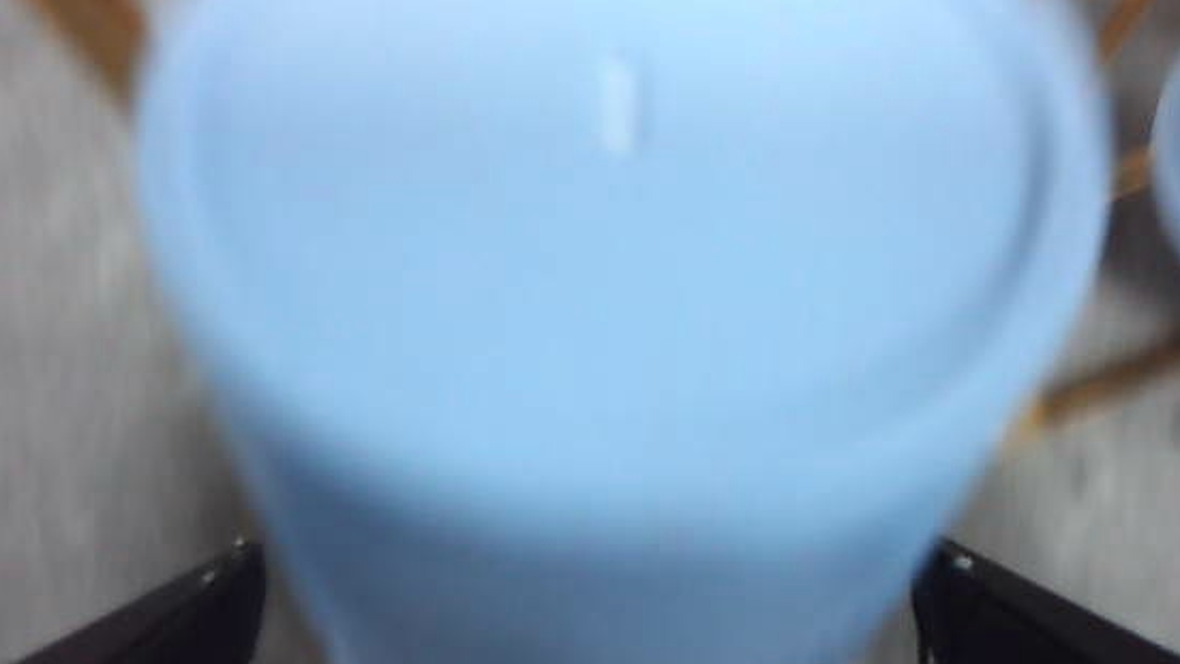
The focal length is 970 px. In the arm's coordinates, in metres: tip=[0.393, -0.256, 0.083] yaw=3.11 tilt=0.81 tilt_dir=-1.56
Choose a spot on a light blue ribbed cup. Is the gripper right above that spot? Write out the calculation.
Light blue ribbed cup: pixel (624, 221)
Going straight down, the gripper lands at: (588, 570)
Gap right in the picture ≈ 0.007 m
Gap up in the picture ≈ 0.002 m
Picture right, in the arm's axes = (cos(yaw), sin(yaw)) = (cos(3.11), sin(3.11)) = (-1.000, 0.032)
Picture up, in the arm's axes = (-sin(yaw), cos(yaw)) = (-0.032, -1.000)
Move = gap right · picture right + gap up · picture up = 0.007 · (-1.000, 0.032) + 0.002 · (-0.032, -1.000) = (-0.007, -0.002) m
Target = tip + move = (0.393, -0.256) + (-0.007, -0.002) = (0.386, -0.258) m
Length of the move = √((-0.007)² + (-0.002)²) = 0.007 m
Lined up (within 0.02 m)? 0.007 < 0.02, so yes
